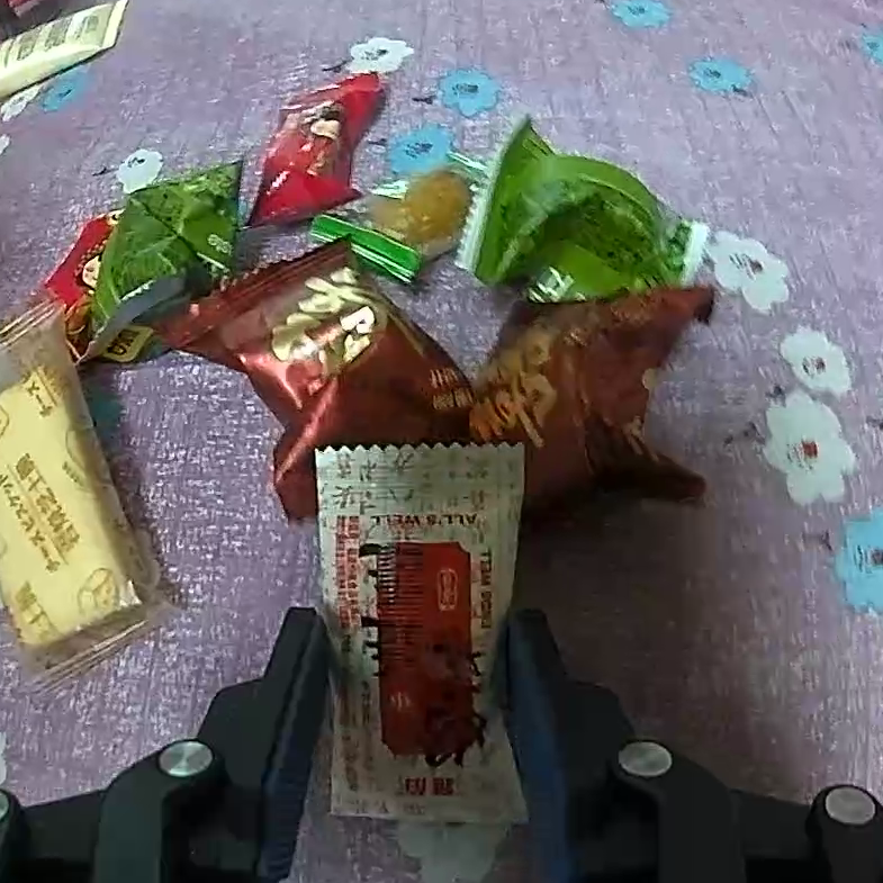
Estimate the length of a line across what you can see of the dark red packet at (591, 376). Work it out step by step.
True span ~ 3.4 cm
Edge pixels: (587, 301), (599, 487)
Span in the image = sqrt((599 - 587)**2 + (487 - 301)**2) = 186 px
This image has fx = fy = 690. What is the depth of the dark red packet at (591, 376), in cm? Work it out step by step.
Depth = focal length * true span / span in the image = 690 * 3.4 / 186 = 12.6 cm
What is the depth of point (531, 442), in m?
0.12
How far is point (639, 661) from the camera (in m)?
0.12
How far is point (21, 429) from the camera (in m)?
0.15
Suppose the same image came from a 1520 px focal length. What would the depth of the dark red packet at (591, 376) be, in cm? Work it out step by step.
Depth = focal length * true span / span in the image = 1520 * 3.4 / 186 = 27.8 cm
